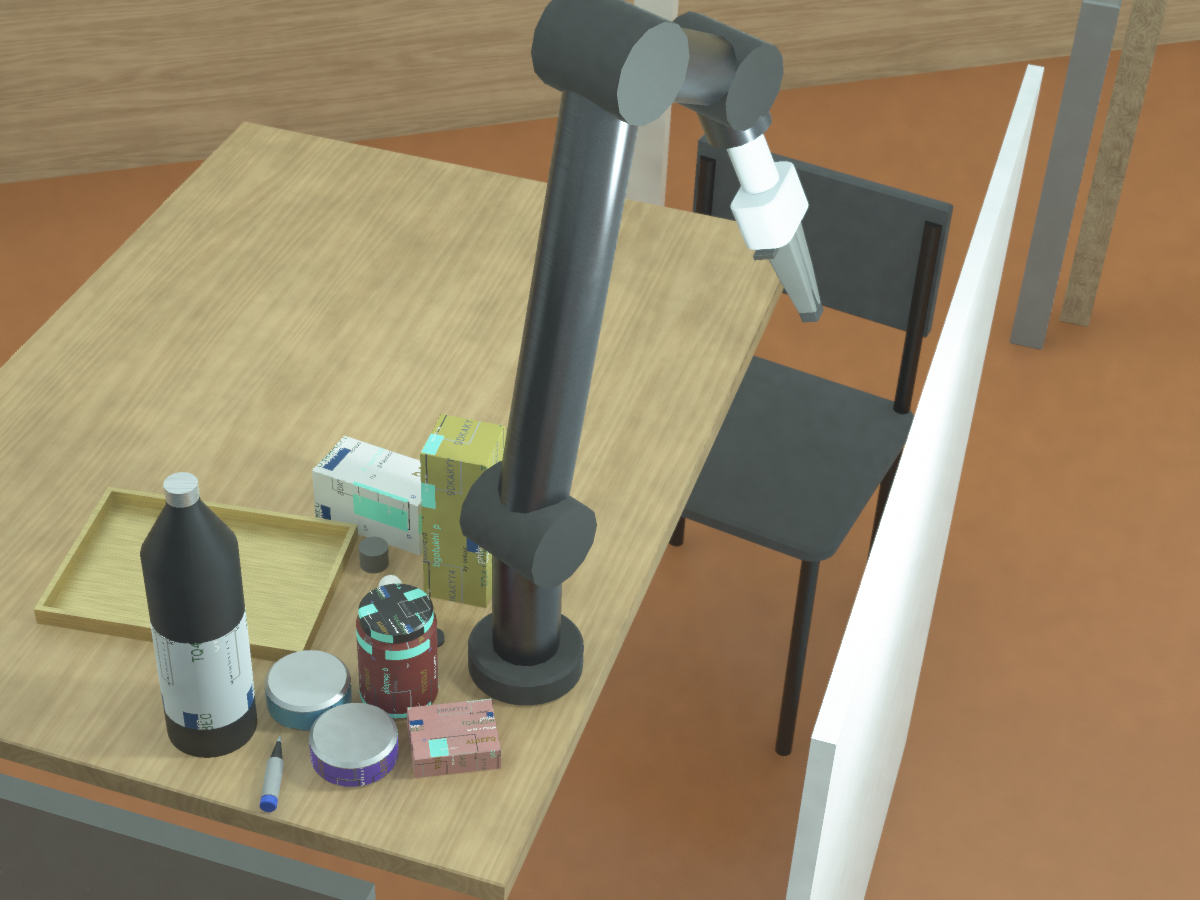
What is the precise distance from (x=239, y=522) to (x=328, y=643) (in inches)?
8.58

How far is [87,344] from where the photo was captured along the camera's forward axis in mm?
2352

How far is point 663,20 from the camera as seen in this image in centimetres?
154.2

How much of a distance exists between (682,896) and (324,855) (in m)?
0.557

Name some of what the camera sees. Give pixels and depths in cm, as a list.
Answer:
- jar (397, 649): 181.6 cm

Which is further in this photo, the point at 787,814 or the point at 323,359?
the point at 787,814

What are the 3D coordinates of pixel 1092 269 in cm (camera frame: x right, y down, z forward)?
(105.3, -38.6, 403.6)

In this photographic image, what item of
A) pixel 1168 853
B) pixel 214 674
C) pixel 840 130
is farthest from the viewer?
pixel 840 130

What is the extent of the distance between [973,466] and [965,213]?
96.2cm

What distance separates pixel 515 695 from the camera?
6.197ft

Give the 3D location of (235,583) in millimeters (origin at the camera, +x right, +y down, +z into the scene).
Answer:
(-334, 122, 1729)

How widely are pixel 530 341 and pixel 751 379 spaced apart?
1.491m

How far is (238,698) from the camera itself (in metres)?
1.805

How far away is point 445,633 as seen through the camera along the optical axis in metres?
1.978

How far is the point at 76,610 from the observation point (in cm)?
198.0

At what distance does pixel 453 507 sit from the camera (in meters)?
1.932

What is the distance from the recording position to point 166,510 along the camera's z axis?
1.681 m

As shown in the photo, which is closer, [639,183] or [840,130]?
[639,183]
